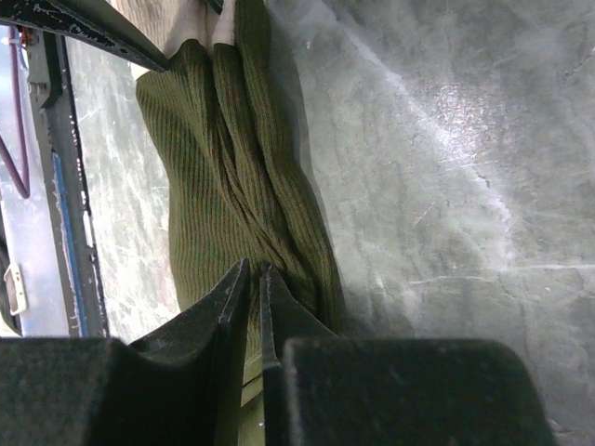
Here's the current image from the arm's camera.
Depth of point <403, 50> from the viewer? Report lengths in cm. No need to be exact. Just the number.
11

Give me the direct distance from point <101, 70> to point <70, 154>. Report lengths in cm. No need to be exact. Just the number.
11

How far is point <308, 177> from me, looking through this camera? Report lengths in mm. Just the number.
137

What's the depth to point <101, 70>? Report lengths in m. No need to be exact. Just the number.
0.26

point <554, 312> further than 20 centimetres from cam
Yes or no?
no

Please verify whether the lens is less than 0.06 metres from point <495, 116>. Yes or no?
no

